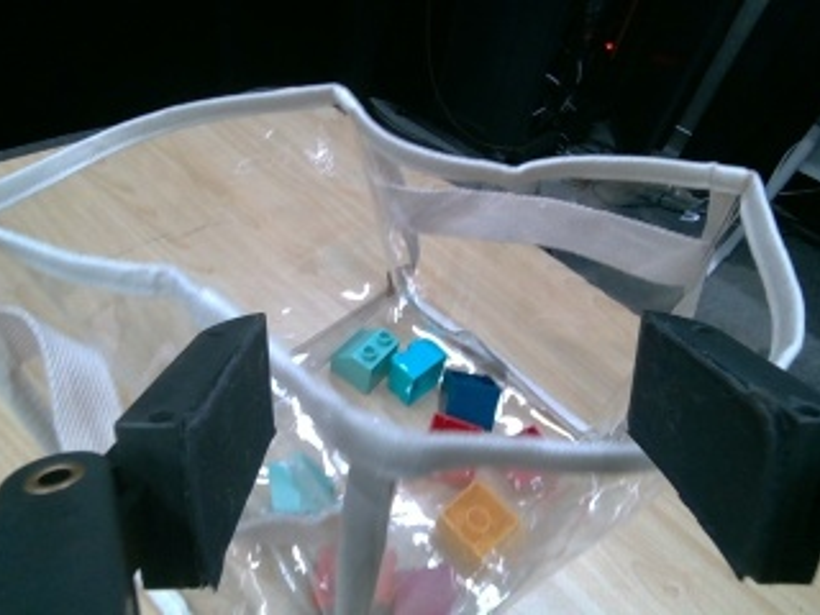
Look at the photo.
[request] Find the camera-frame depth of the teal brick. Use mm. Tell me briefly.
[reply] Estimated at 346 mm.
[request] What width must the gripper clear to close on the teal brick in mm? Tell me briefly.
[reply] Maybe 30 mm.
